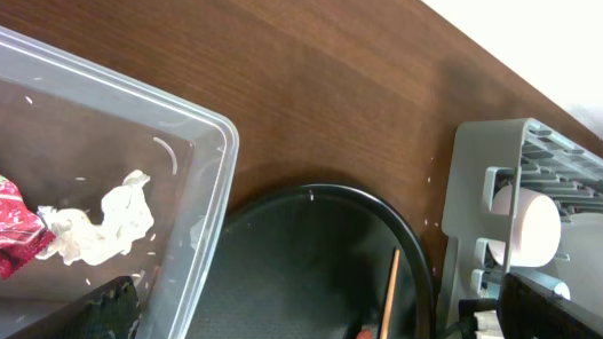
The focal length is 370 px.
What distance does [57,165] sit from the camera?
12.29 inches

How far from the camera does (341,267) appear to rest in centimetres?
44.2

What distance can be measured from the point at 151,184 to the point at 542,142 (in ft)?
1.73

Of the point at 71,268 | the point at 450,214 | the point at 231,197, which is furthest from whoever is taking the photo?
the point at 450,214

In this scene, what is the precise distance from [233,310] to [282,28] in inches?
12.00

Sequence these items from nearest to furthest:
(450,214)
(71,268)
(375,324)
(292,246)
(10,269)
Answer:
1. (10,269)
2. (71,268)
3. (292,246)
4. (375,324)
5. (450,214)

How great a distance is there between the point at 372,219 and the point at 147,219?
0.26 meters

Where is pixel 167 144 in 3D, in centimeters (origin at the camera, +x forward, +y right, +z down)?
(35.2, -12.4, -2.3)

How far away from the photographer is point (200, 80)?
36.9 centimetres

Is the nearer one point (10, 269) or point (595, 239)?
point (10, 269)

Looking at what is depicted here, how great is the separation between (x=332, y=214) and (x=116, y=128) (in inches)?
9.48

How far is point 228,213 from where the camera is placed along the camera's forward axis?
37.8 centimetres

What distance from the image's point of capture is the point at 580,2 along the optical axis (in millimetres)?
443

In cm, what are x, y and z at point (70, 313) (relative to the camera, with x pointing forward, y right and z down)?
(7.5, -4.5, 2.8)

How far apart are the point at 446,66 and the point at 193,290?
18.22 inches

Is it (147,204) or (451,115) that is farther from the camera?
(451,115)

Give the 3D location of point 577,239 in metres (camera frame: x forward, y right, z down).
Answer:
(0.547, 0.425, 0.109)

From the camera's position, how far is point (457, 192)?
517 mm

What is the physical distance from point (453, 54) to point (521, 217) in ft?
0.84

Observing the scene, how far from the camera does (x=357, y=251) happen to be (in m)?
0.45

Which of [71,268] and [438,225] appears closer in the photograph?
[71,268]

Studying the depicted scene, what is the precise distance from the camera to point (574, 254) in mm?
549

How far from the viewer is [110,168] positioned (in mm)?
330
